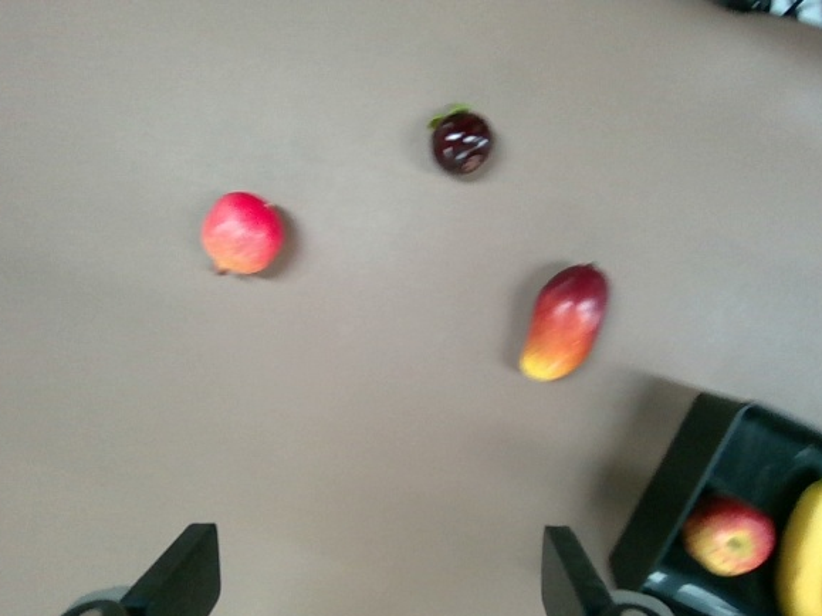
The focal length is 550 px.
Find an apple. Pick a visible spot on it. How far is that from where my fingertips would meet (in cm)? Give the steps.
Where the fingertips would meet: pixel (380, 554), depth ≈ 16.4 cm
Apple: pixel (727, 535), depth ≈ 52.1 cm
Ahead = object depth − fingertip depth = 52.1 − 16.4 = 35.7 cm
Right of the fingertips ≈ 30.9 cm
Down from the fingertips ≈ 11.8 cm
Total distance = √(ahead² + right² + down²) = √(35.7² + 30.9² + 11.8²) = 48.7 cm
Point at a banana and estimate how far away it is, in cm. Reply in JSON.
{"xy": [815, 525], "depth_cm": 54.0}
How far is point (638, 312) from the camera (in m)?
0.56
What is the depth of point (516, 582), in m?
0.61
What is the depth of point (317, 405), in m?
0.61
